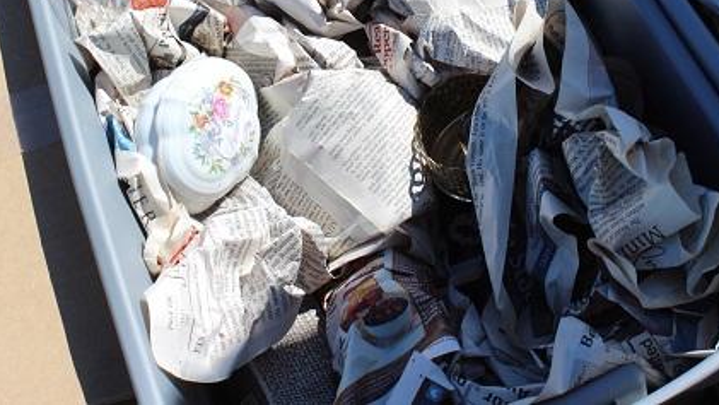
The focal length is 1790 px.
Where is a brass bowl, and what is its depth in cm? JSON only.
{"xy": [448, 132], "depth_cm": 121.5}
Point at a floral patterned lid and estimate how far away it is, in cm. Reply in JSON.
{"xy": [200, 130], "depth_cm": 119.4}
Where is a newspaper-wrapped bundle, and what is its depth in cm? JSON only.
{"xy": [233, 287], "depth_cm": 114.9}
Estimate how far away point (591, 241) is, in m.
1.088
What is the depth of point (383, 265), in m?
1.155
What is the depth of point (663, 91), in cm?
115.2
